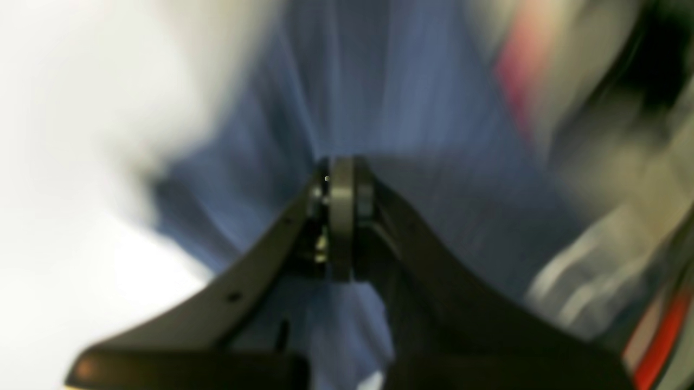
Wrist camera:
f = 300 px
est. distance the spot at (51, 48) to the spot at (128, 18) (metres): 0.051
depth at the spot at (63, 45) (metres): 0.176
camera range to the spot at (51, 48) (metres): 0.176
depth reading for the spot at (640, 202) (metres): 0.190
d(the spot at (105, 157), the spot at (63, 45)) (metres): 0.071
